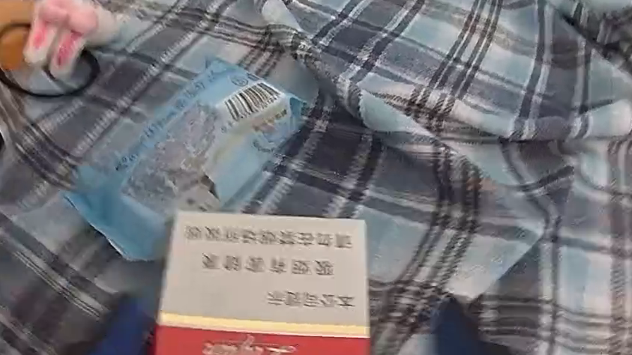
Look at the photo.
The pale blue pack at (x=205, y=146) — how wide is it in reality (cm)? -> 3.7 cm
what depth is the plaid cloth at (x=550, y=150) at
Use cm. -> 16.4 cm
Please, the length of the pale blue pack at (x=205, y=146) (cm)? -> 7.6 cm
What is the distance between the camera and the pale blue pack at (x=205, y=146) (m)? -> 0.144 m
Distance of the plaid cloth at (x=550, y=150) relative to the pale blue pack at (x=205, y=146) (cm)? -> 13.4 cm
